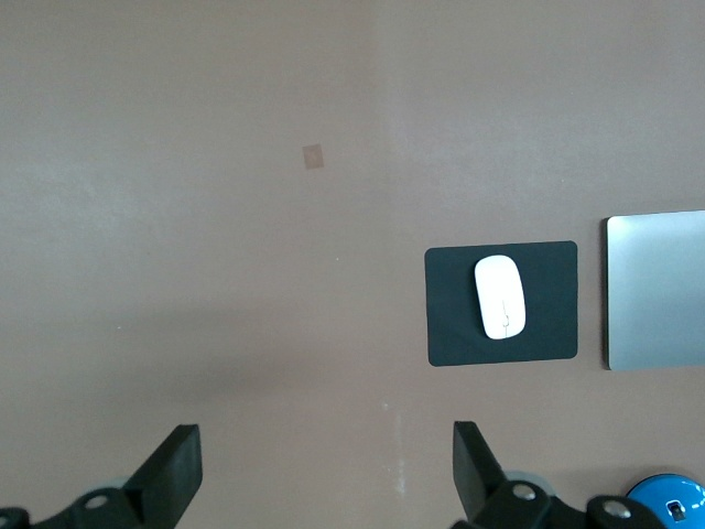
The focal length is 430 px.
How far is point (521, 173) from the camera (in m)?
0.564
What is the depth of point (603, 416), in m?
0.599
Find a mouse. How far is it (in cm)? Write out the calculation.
Position in the image: (498, 280)
Edge pixels: (494, 254), (507, 337)
Size in the image = sqrt((507 - 494)^2 + (337 - 254)^2) = 84 px
True size ≈ 11.3 cm
Distance from the camera = focal length * true size / size in the image = 430 * 11.3 / 84 = 57.8 cm
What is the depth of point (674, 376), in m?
0.595
